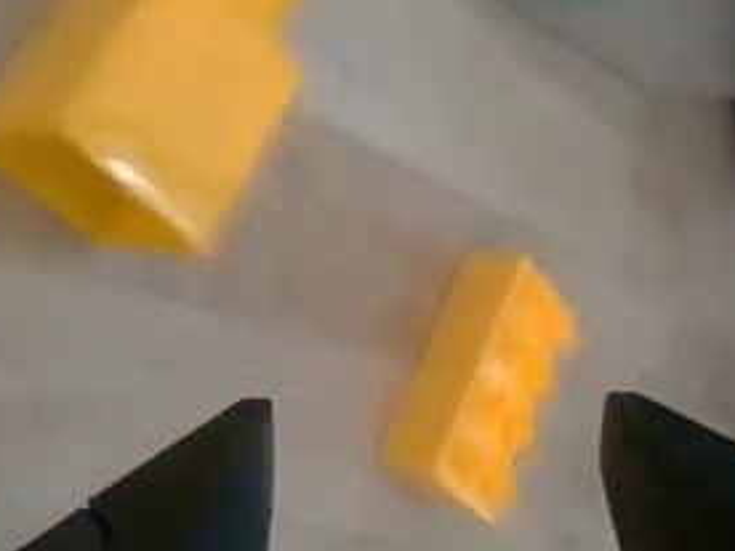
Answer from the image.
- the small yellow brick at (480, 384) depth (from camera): 22 cm.
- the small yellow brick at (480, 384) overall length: 7 cm.
